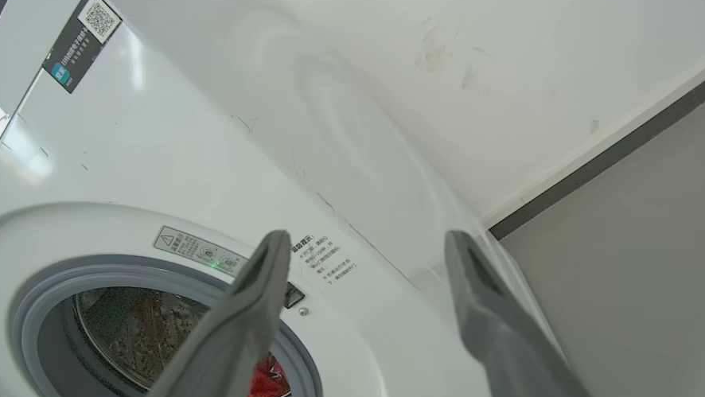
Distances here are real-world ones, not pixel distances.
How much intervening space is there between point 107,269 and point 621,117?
95.2 cm

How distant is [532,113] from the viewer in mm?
843

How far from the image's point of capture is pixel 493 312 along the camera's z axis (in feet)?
0.26

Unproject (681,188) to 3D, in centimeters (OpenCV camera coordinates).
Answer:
(60.5, -1.8, 69.4)

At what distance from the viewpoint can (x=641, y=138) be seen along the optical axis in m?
0.83

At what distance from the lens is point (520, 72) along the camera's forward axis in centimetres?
80.9

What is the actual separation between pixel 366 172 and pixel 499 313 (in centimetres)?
34.9

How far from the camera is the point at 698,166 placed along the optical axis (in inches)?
27.55

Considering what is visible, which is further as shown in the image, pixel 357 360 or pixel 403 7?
pixel 403 7

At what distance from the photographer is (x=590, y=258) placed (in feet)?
2.42

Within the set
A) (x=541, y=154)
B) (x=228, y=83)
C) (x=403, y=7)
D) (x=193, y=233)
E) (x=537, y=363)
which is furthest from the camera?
(x=541, y=154)

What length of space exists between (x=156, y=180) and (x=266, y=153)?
0.09 metres

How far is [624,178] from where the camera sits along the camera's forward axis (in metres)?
0.82

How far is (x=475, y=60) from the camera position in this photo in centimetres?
81.0

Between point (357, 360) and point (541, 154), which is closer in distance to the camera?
point (357, 360)

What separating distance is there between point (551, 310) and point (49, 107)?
78.8 cm

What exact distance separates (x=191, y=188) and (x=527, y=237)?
829 mm

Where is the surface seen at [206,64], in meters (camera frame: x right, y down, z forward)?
(-0.105, -0.096, 0.289)

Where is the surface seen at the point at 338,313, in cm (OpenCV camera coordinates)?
(-1.3, 10.6, 35.8)

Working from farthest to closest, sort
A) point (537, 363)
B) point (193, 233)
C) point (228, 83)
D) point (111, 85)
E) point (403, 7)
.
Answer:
point (403, 7)
point (193, 233)
point (228, 83)
point (111, 85)
point (537, 363)

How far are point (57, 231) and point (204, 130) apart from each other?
0.604 feet

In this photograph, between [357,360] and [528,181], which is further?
[528,181]

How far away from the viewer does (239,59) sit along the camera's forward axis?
346mm
